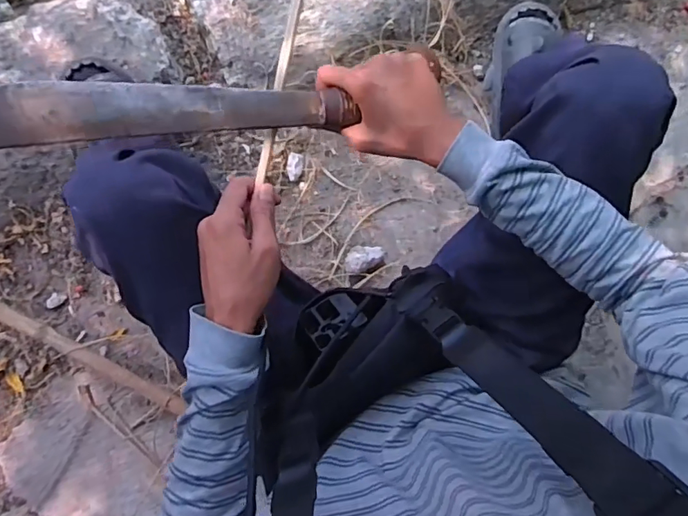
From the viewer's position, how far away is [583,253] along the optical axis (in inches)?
18.12

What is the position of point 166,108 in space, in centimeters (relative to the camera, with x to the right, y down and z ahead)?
(-14.9, -12.6, 43.2)

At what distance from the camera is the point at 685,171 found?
1011mm

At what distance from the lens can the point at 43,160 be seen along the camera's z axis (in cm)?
99.2

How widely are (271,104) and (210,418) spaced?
0.290 metres

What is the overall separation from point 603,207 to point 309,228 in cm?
66.0

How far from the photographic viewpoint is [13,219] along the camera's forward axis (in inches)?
40.79

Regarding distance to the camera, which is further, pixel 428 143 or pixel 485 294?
pixel 485 294

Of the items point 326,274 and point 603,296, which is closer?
point 603,296

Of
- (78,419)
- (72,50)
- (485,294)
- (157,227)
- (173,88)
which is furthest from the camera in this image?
(78,419)

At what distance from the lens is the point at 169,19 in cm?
104.0

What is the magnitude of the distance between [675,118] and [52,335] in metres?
1.337

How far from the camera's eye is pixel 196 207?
1.883ft

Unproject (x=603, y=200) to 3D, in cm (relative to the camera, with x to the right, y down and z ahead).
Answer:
(25.1, -5.5, 47.4)

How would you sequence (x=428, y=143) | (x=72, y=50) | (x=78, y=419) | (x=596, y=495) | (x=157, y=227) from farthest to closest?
(x=78, y=419)
(x=72, y=50)
(x=157, y=227)
(x=428, y=143)
(x=596, y=495)

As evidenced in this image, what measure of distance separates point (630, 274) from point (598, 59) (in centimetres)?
20.7

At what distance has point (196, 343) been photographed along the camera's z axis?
1.505 feet

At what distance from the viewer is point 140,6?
3.400 ft

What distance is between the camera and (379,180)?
1033 mm

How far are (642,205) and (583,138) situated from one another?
26.49 inches

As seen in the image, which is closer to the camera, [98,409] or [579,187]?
[579,187]

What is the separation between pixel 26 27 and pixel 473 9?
84.8cm

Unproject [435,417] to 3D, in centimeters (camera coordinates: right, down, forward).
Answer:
(10.1, 17.4, 54.7)
